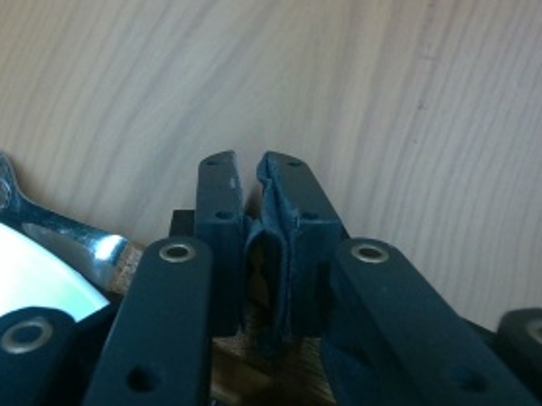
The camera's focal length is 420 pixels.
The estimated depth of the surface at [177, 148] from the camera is 4.5 inches.
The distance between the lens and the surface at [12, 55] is 4.9 inches.
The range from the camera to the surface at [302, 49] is 4.7 inches.
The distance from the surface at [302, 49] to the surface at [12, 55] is 3.6 inches.
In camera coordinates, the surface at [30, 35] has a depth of 4.9 inches.
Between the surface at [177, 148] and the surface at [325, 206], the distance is 2.0 inches.
